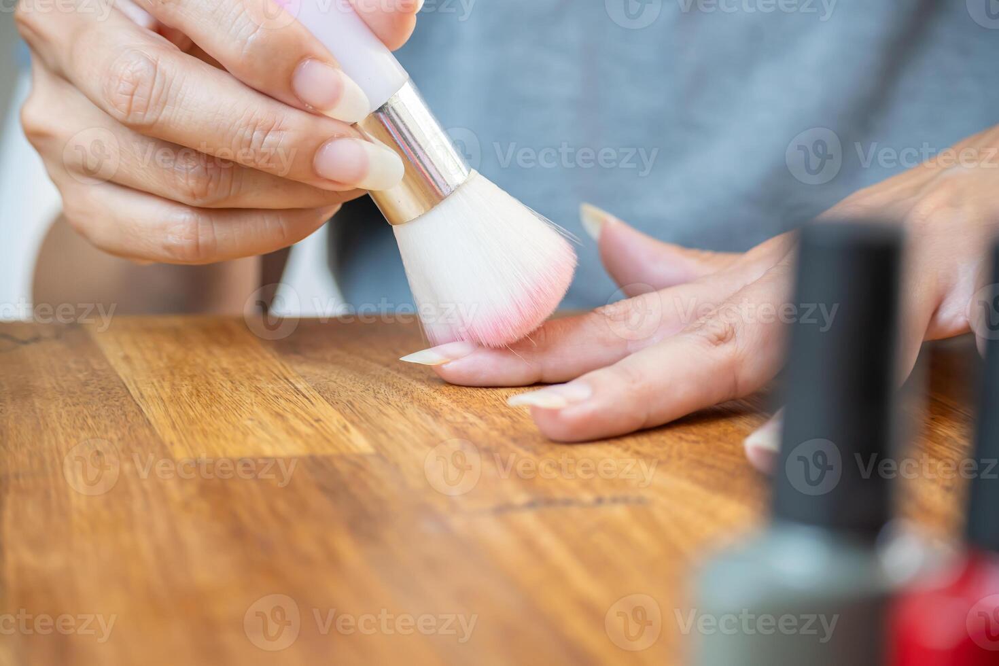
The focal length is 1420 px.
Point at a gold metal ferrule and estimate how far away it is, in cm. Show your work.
Location: (416, 155)
Edges: (403, 86), (425, 212)
Size in the image = √((425 − 403)² + (212 − 86)²) = 128 px
Actual size ≈ 2.4 cm
Depth = focal length × actual size ÷ size in the image = 1420 × 2.4 ÷ 128 = 26.6 cm
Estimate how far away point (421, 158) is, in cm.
27.1
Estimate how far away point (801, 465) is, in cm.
16.9
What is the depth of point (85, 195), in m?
0.336
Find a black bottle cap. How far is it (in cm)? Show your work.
Location: (839, 380)
Edges: (830, 527), (851, 225)
Size in the image = √((851 − 830)² + (527 − 225)²) = 303 px
Actual size ≈ 3.6 cm
Depth = focal length × actual size ÷ size in the image = 1420 × 3.6 ÷ 303 = 16.9 cm
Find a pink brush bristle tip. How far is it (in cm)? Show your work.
Location: (484, 266)
Edges: (395, 238), (565, 289)
Size in the image = √((565 − 395)² + (289 − 238)²) = 177 px
Actual size ≈ 3.5 cm
Depth = focal length × actual size ÷ size in the image = 1420 × 3.5 ÷ 177 = 28.1 cm
